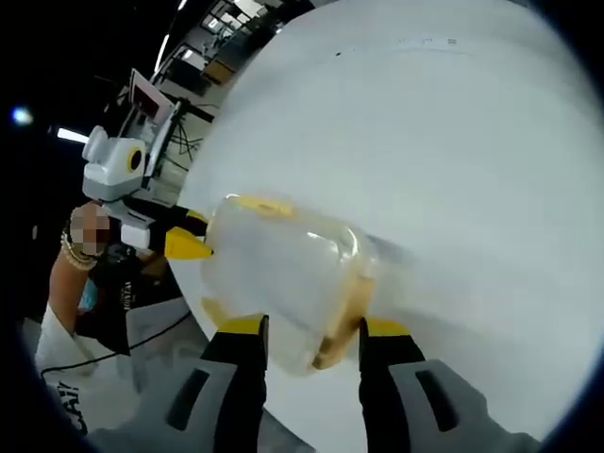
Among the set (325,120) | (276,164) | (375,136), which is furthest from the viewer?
(276,164)

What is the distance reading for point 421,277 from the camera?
0.139 m

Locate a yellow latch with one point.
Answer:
(343, 330)

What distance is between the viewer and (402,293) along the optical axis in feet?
0.478

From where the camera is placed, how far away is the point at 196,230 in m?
0.215

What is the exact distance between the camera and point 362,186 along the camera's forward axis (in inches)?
7.42

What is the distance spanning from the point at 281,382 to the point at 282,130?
359mm

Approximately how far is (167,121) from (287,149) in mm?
610

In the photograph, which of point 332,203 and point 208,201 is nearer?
point 332,203

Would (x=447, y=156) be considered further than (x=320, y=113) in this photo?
No

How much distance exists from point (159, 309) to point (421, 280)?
51.8 cm

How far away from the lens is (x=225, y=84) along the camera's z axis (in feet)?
11.335

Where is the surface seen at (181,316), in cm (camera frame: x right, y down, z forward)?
(-31.0, 21.1, 37.8)

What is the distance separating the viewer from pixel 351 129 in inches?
8.28

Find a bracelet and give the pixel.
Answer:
[71, 250]

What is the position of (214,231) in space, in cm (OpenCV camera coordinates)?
(-10.2, 0.2, 19.8)

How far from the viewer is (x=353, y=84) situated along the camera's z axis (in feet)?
0.738

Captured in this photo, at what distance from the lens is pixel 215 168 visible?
41.5cm

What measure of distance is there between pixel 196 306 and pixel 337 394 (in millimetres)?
328
